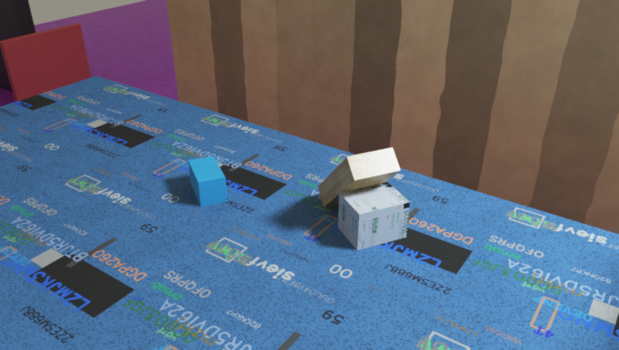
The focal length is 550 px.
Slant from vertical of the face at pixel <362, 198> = 90 degrees
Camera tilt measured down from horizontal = 29 degrees
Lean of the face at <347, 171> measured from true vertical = 1 degree
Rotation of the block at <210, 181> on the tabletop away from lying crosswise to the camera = 68 degrees
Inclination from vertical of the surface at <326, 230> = 90 degrees
